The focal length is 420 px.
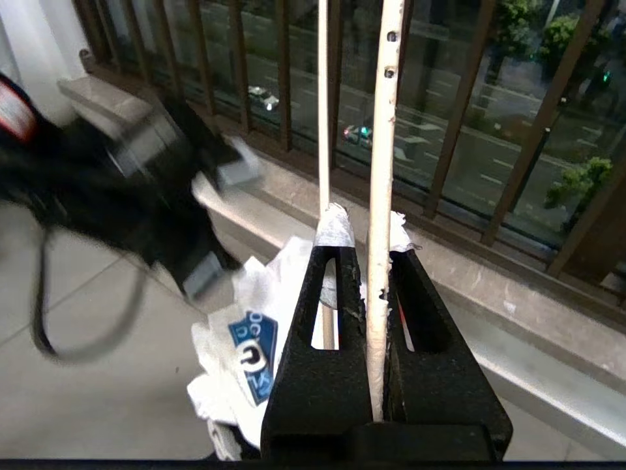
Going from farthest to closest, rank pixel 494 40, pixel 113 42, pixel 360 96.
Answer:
pixel 113 42, pixel 360 96, pixel 494 40

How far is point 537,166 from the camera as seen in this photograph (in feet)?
2.340

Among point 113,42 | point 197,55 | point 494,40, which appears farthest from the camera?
point 113,42

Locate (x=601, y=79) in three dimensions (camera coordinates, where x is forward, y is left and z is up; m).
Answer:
(0.580, -0.403, 0.217)

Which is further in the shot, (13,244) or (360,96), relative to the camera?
(13,244)

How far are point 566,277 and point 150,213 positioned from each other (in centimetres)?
75.0

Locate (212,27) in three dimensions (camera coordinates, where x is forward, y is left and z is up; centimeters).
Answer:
(95.0, 22.4, 46.3)

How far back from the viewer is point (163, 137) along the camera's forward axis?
0.873 feet

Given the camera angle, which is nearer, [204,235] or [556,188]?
[204,235]

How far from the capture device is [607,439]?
80.1 centimetres

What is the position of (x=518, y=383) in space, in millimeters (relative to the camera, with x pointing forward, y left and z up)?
(870, -427, -309)

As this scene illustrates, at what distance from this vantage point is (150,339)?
3.434ft

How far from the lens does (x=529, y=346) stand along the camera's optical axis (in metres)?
0.798

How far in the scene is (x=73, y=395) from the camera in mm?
955

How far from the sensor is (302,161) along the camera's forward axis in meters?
1.005

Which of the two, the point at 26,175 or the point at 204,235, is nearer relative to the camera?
the point at 26,175

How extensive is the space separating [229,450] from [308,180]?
2.041 ft

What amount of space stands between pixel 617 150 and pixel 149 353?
1.021 metres

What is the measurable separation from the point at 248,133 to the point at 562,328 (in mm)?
809

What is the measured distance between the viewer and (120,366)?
99.9 cm

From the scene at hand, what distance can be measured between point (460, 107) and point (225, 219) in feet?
2.434

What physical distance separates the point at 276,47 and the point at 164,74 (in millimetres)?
464

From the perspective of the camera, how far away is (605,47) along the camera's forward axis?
553 mm
